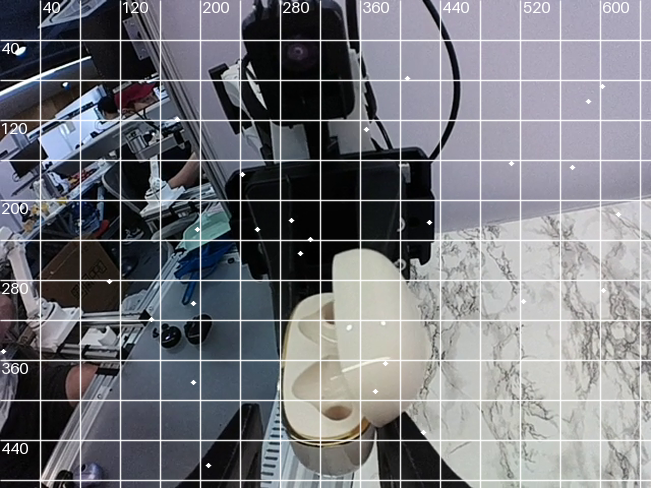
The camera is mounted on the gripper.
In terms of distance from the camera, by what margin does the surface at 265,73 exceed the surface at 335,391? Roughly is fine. about 5 cm
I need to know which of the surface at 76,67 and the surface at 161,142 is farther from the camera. the surface at 76,67
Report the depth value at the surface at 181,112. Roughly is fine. about 64 cm
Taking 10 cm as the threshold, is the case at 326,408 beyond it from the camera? nope
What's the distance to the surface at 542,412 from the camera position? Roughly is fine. about 32 cm
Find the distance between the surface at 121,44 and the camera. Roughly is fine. about 65 cm
